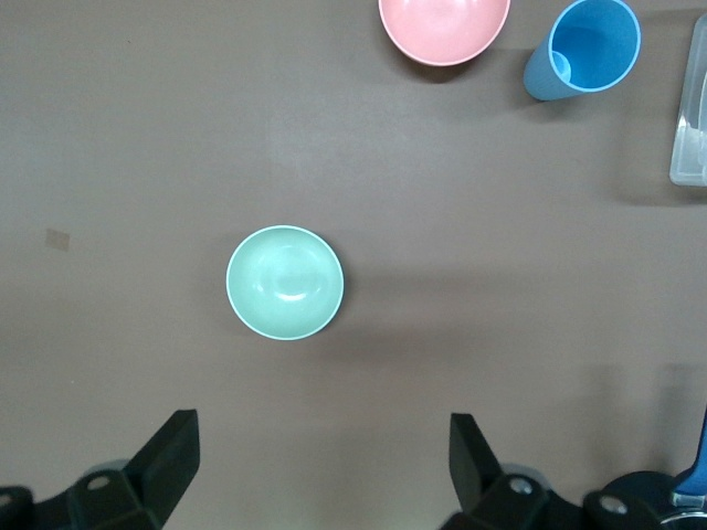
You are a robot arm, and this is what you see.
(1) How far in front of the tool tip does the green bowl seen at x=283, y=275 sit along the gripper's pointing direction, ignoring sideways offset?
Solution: About 37.6 centimetres.
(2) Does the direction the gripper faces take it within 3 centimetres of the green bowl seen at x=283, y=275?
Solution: No.
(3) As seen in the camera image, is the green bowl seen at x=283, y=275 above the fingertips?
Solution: Yes.
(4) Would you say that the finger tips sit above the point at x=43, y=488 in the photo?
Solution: Yes.
